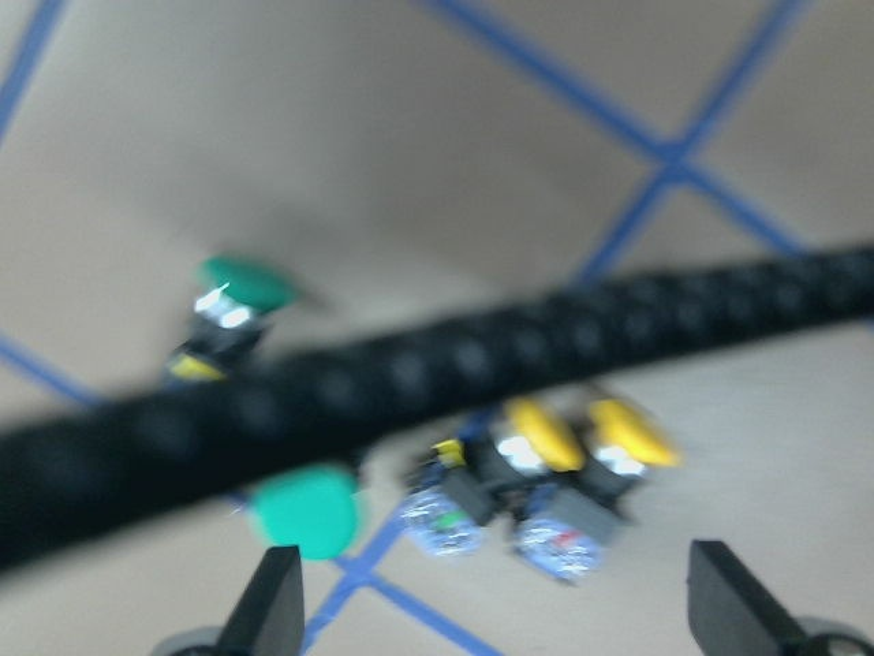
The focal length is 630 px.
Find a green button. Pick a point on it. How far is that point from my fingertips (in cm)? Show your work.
Where the fingertips would meet: at (489, 557), depth ≈ 16.0 cm
Green button: at (250, 283), depth ≈ 24.1 cm
Forward = object depth - fingertip depth = 24.1 - 16.0 = 8.1 cm
Right of the fingertips ≈ -8.5 cm
Down from the fingertips ≈ -7.5 cm
Distance = √(forward² + right² + down²) = √(8.1² + (-8.5)² + (-7.5)²) = 13.9 cm
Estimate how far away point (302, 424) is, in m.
0.21
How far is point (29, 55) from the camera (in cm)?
25.6
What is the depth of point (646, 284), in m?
0.27
